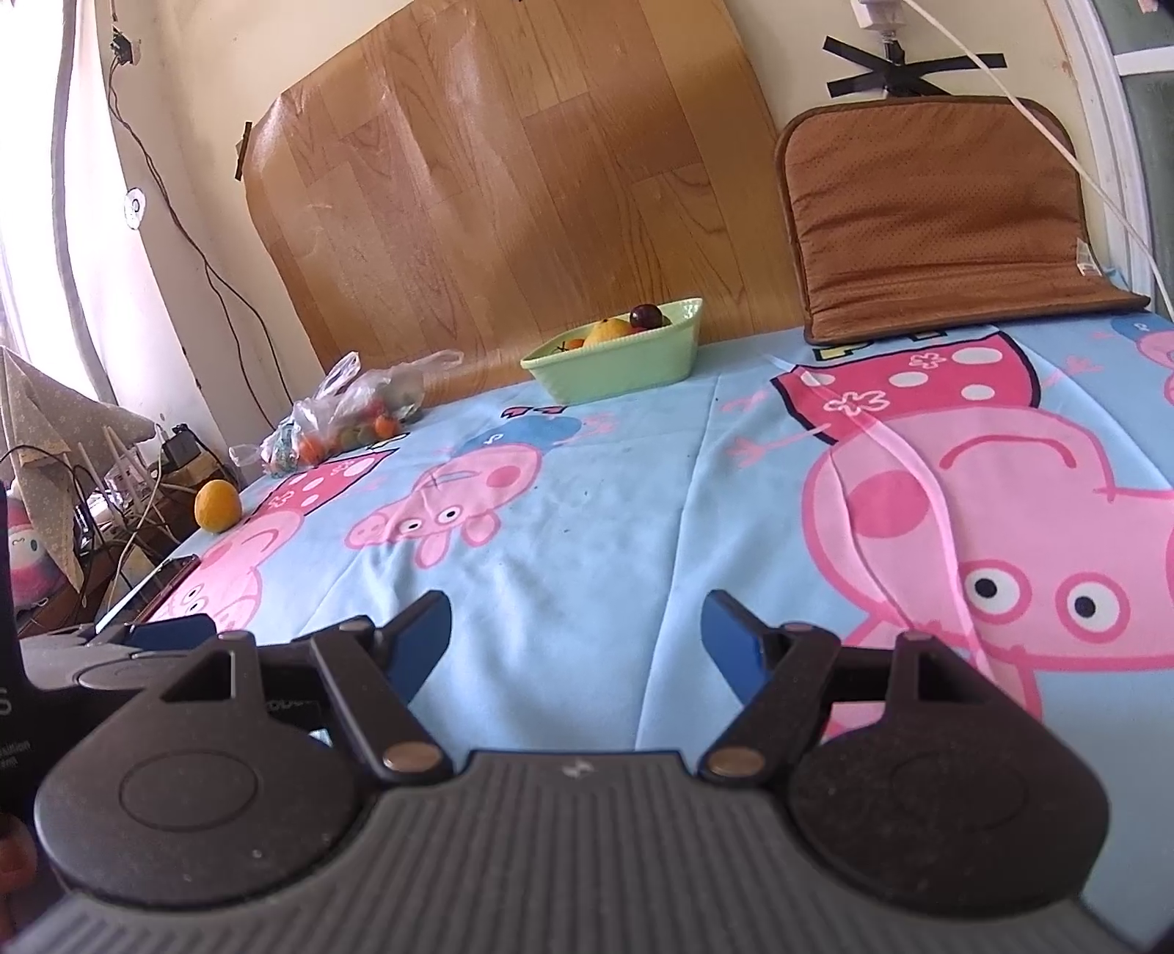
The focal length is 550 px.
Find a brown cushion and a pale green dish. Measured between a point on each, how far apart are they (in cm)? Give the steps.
Brown cushion: at (935, 210), depth: about 41.7 cm
Pale green dish: at (650, 359), depth: about 45.2 cm
Offset across the image: about 34.7 cm
Depth offset = 45.2 - 41.7 = 3.5 cm
Distance = sqrt(offset across the image^2 + depth offset^2) = sqrt(34.7^2 + 3.5^2) = 34.9 cm
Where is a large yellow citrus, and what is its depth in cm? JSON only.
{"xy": [218, 501], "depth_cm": 53.3}
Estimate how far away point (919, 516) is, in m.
0.198
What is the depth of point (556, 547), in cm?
28.4
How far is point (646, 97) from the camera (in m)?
0.463
